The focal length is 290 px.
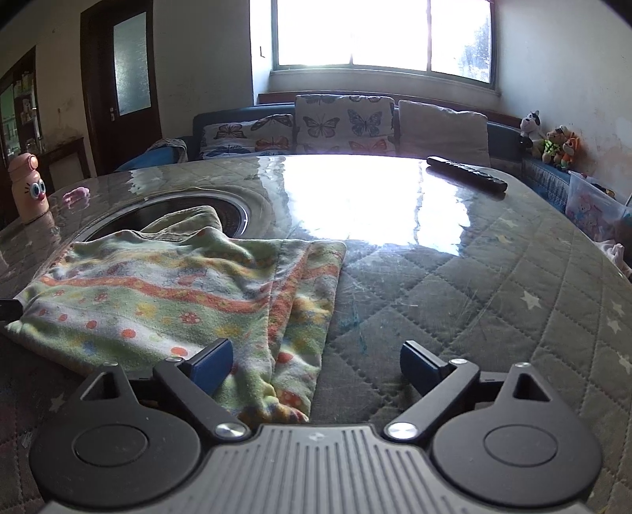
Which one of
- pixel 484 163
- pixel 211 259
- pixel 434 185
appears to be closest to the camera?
pixel 211 259

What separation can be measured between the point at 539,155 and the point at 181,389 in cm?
218.6

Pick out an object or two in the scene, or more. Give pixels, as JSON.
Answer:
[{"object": "bright window", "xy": [379, 35]}]

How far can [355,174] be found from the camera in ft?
1.49

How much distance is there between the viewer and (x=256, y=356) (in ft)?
0.46

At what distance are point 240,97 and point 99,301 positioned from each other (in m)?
2.06

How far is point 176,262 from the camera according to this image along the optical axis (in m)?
0.22

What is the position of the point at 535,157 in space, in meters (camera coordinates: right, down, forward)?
(1.471, -0.788, 1.445)

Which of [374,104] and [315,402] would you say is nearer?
[315,402]

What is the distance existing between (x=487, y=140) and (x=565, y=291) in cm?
179.8

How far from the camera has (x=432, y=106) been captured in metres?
1.51

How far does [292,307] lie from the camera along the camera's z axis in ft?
0.61

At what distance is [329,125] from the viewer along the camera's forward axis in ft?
5.22

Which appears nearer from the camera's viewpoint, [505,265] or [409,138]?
[505,265]

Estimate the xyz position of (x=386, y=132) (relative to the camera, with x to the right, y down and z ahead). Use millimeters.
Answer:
(426, -858, 1589)

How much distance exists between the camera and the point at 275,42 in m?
2.03

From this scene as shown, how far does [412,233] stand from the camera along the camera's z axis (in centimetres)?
28.4

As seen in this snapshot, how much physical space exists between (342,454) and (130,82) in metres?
3.12
